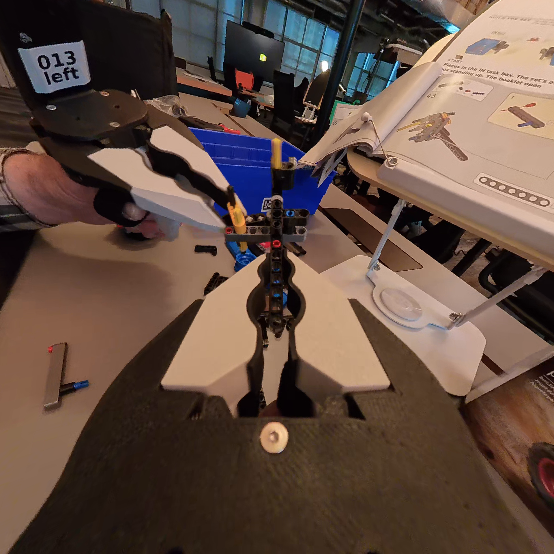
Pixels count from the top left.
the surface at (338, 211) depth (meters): 0.596
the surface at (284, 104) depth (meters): 2.305
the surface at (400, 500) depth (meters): 0.041
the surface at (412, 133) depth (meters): 0.256
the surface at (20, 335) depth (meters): 0.200
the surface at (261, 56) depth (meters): 4.870
